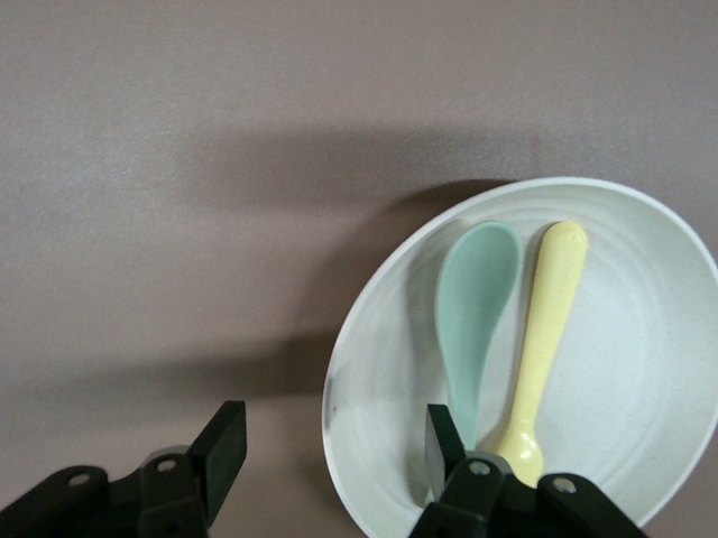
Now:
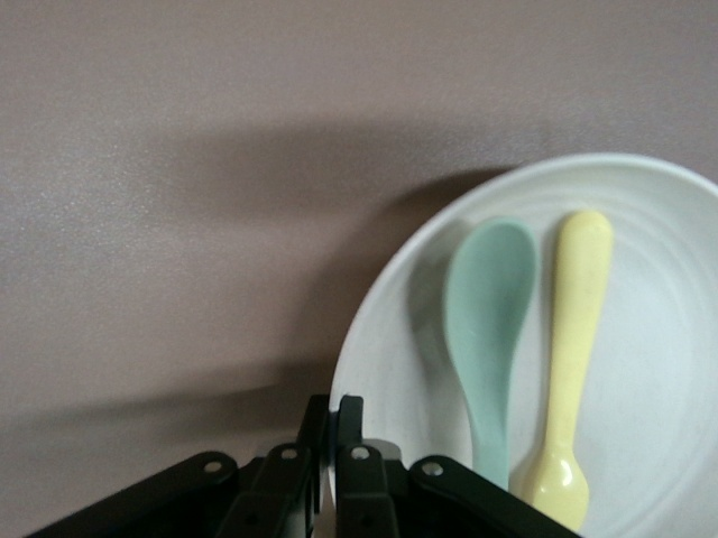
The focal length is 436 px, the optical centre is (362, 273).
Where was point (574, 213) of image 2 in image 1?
[556, 223]
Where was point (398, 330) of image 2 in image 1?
[393, 311]
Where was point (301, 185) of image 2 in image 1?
[319, 175]
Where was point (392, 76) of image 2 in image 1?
[407, 87]
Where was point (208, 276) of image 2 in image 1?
[229, 248]
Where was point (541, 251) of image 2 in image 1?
[524, 253]
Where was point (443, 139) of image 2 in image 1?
[447, 146]
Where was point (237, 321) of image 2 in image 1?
[251, 291]
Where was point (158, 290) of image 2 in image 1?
[185, 257]
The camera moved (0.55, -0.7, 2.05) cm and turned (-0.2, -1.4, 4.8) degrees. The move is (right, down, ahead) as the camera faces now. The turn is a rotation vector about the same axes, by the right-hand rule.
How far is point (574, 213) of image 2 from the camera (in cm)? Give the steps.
Match in image 1: (556, 223)
Lens distortion: small
With the camera's turn undone = (556, 223) rotated by (0.2, 1.4, -4.8) degrees = (564, 204)
Shift in x = 564 - 574 = -10 px
Pixels from centre = 564 - 362 = 202 px
Depth = (focal length * move right - pixels from centre * move ahead) / shift = (436 * 0.55 - 202 * 2.05) / (-10) = (239.8 - 414.1) / (-10) = -174.3 / (-10) = 17.4 cm
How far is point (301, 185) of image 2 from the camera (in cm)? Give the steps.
Match in image 1: (319, 175)
Lens distortion: small
With the camera's turn undone = (319, 175) rotated by (0.2, 1.4, -4.8) degrees = (322, 177)
Shift in x = 322 - 301 = 21 px
Pixels from centre = 322 - 362 = -40 px
Depth = (focal length * move right - pixels from centre * move ahead) / shift = (436 * 0.55 - (-40) * 2.05) / 21 = (239.8 - (-82)) / 21 = 321.8 / 21 = 15.3 cm
